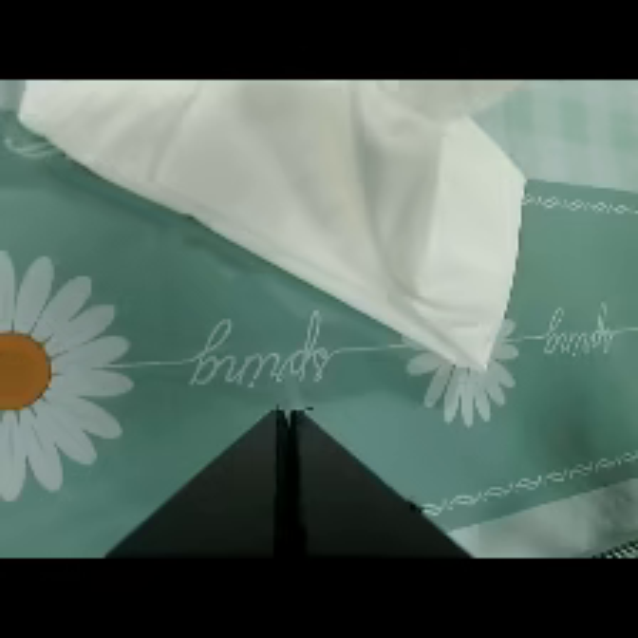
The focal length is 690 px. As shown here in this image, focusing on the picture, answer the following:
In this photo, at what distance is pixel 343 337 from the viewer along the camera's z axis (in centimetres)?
44.1

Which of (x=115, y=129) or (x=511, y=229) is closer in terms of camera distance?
(x=115, y=129)

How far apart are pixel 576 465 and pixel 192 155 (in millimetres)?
399

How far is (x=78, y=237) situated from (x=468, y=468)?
1.023 feet

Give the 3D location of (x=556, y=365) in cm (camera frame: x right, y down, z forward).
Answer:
(21.3, 3.0, 56.2)

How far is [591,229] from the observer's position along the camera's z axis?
609mm

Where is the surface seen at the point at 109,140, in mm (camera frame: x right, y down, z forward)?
(-101, -102, 368)

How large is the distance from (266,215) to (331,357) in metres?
0.10

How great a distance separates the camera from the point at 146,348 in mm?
366

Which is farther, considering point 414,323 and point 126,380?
point 414,323

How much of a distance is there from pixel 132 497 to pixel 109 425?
0.04m

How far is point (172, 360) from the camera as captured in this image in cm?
37.4

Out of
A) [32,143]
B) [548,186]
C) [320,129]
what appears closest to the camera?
[32,143]

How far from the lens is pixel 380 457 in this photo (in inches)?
17.62

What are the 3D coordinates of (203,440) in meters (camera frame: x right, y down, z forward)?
(-0.052, 0.061, 0.379)

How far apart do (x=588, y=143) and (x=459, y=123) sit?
0.553 ft

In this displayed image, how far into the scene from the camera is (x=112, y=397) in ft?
1.16

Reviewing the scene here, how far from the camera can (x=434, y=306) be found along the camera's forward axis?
1.606ft

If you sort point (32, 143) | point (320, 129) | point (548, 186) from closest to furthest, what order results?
point (32, 143) → point (320, 129) → point (548, 186)

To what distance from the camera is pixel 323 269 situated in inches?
17.20

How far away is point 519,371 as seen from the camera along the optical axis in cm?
53.5

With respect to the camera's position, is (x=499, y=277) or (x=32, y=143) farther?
(x=499, y=277)

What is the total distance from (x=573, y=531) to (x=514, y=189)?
0.925 ft
